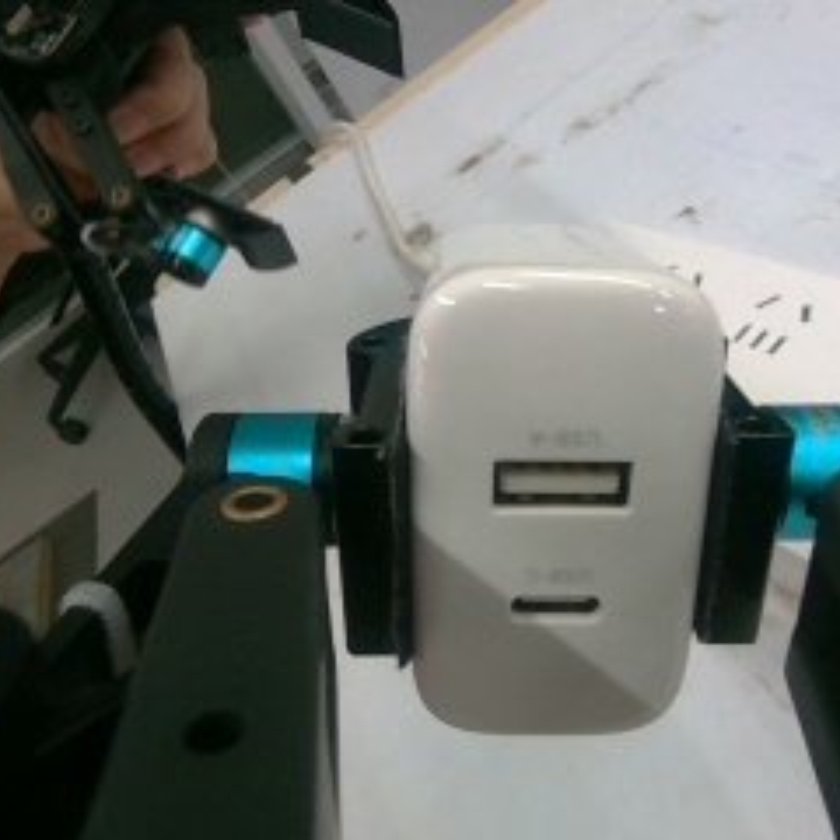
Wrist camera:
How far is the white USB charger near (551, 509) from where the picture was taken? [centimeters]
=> 9
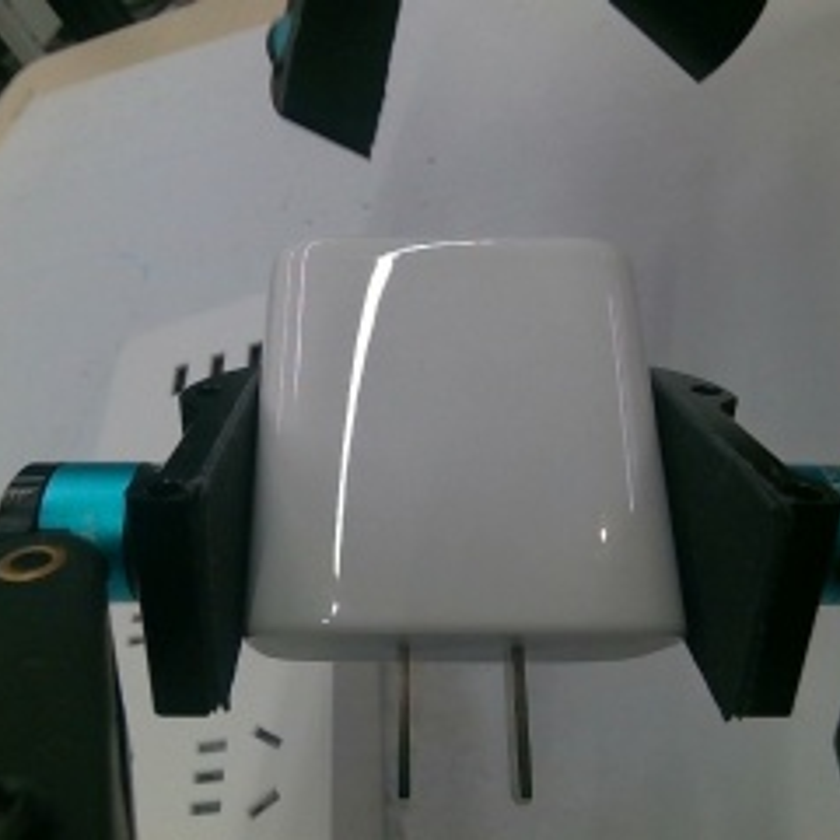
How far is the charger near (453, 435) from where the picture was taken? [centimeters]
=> 9
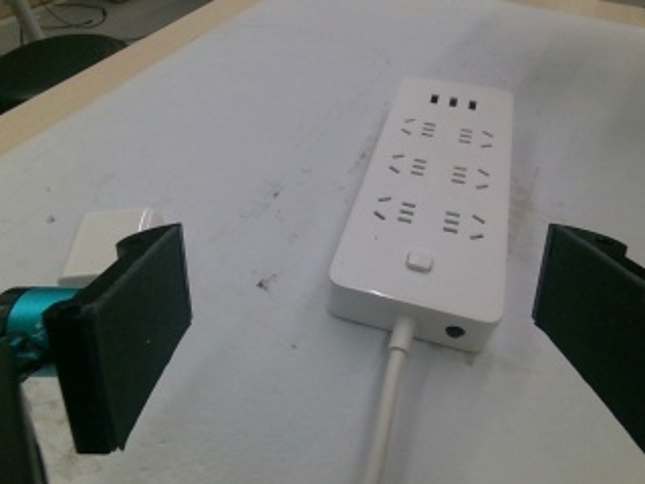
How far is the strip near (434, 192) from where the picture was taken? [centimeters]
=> 26
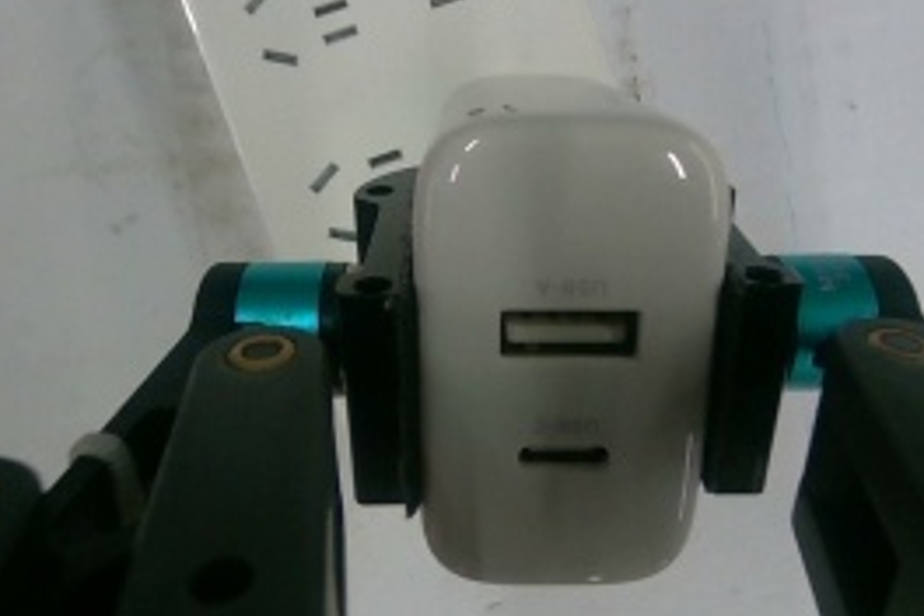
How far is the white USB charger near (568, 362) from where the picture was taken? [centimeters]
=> 9
